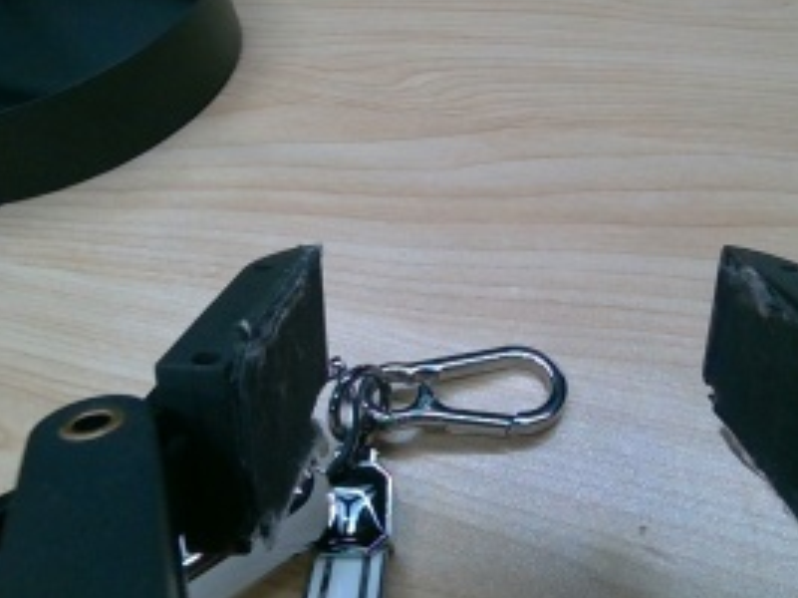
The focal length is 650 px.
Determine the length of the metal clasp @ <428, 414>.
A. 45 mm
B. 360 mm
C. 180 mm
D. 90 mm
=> A.
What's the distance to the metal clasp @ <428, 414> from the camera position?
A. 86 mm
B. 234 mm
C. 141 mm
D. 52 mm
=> C.
